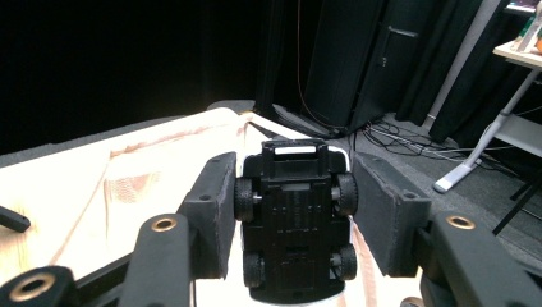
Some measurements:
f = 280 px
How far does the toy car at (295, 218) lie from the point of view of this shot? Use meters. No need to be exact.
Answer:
about 0.09 m
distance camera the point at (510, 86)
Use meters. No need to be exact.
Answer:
about 1.50 m
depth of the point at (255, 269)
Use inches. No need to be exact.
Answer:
about 4 in
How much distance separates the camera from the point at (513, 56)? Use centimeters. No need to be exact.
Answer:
about 102 cm
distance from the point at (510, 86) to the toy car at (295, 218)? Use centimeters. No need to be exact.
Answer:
about 195 cm
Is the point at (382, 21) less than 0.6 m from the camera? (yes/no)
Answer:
no
